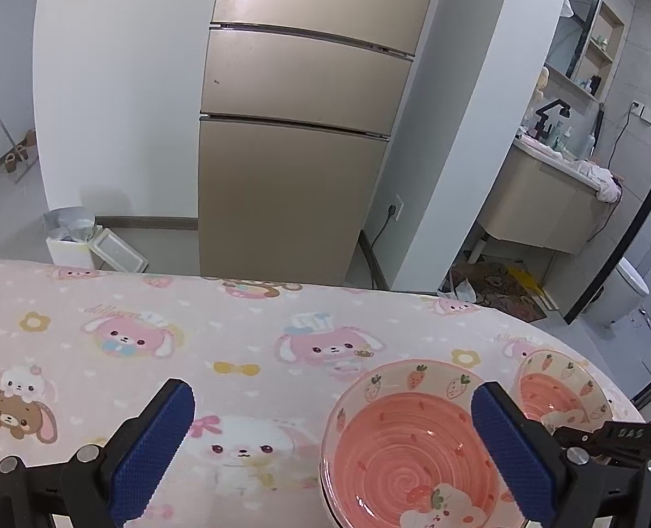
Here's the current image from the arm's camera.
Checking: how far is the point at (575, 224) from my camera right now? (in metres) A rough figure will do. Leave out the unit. 1.28
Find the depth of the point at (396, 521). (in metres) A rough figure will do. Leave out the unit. 0.15
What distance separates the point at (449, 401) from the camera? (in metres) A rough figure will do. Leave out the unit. 0.18
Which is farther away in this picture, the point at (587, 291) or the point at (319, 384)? point at (587, 291)
